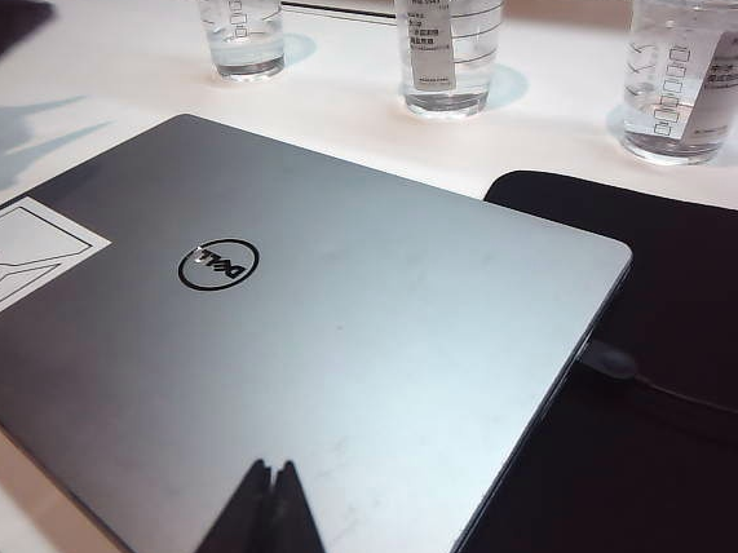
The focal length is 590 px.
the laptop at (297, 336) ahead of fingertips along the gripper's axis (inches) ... 5
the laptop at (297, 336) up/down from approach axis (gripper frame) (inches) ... 3 down
